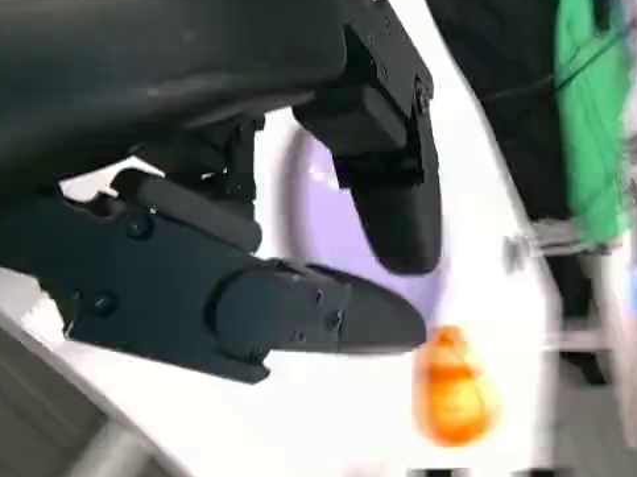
Q1. How far would I have to move to get from point [513, 349] to the purple plate at [311, 199] in a straight line? Give it in centimetres.
A1. 45.3 centimeters.

Q2. How far would I have to move to get from point [629, 286] to point [420, 393] in a straight line? Give it in centimetres.
A2. 101.4 centimeters.

Q3. How far would I have to move to get from point [478, 140] to point [470, 237] in a straight line? Give it in centimetres.
A3. 14.8 centimeters.

Q4. How far would I have to move to get from point [460, 82] to point [422, 302] in a straight line? Give it in centimetres.
A4. 34.8 centimeters.

Q5. Estimate the distance between the camera and the purple plate at [311, 199]. Give it in centimetres.
A5. 35.9 centimeters.

Q6. For point [478, 140] and point [629, 286], which is farther from the camera?
A6. Point [629, 286].

Q7. What's the camera depth reading for point [513, 349]? Give it in centimetres.
A7. 68.1 centimeters.

